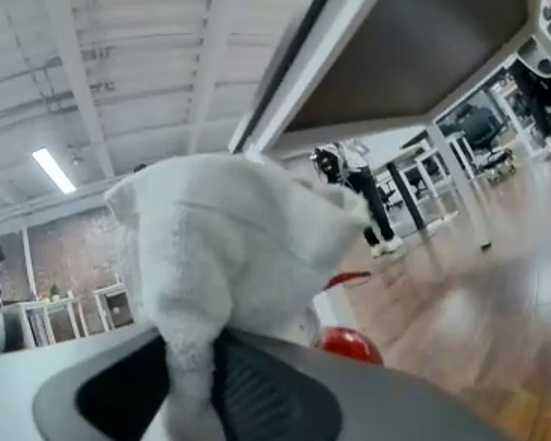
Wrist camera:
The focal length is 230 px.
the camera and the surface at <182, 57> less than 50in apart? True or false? False.
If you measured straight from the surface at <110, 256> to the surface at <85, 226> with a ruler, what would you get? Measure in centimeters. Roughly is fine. Approximately 83cm.
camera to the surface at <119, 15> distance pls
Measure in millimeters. Approximately 1406mm.
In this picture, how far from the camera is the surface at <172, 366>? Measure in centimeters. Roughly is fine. Approximately 8cm.
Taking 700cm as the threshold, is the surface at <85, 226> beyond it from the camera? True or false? False.
